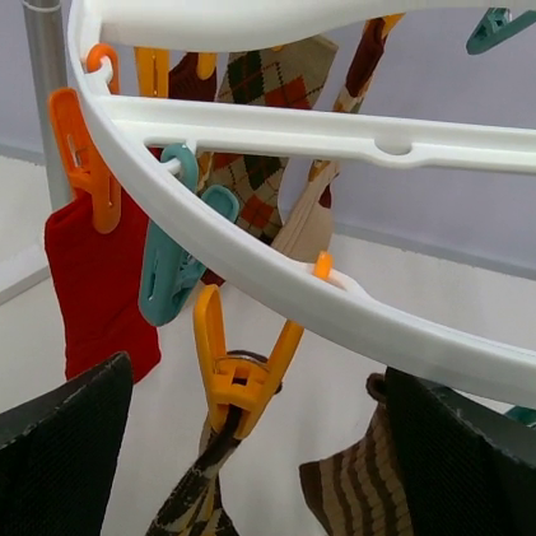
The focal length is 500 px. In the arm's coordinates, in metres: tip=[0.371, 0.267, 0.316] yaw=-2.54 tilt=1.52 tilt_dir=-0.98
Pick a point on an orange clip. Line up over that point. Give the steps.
Orange clip: at (239, 382)
Where the gripper would land: (256, 365)
Error right in the picture ≈ -0.004 m
Error up in the picture ≈ -0.006 m
Picture right, in the arm's axes = (cos(yaw), sin(yaw)) = (cos(-2.54), sin(-2.54)) = (-0.824, -0.566)
Picture up, in the arm's axes = (-sin(yaw), cos(yaw)) = (0.566, -0.824)
Move = error right · picture right + error up · picture up = -0.004 · (-0.824, -0.566) + (-0.006) · (0.566, -0.824) = (0.000, 0.007) m
New position = tip + move = (0.371, 0.267) + (0.000, 0.007) = (0.371, 0.274) m
Length of the move = √(0.000² + 0.007²) = 0.007 m
Lined up before moving (within 0.02 m)? 0.007 < 0.02, so yes
